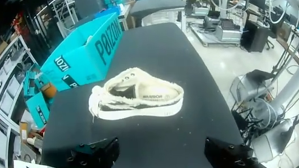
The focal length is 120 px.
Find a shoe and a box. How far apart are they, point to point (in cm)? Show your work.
Shoe: at (137, 99), depth: about 23.4 cm
Box: at (83, 54), depth: about 29.7 cm
Offset across the image: about 23.1 cm
Depth offset = 29.7 - 23.4 = 6.3 cm
Straight-line distance = sqrt(offset across the image^2 + depth offset^2) = sqrt(23.1^2 + 6.3^2) = 23.9 cm
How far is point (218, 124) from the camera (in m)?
0.274
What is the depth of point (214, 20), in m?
1.608
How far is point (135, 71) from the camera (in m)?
0.272
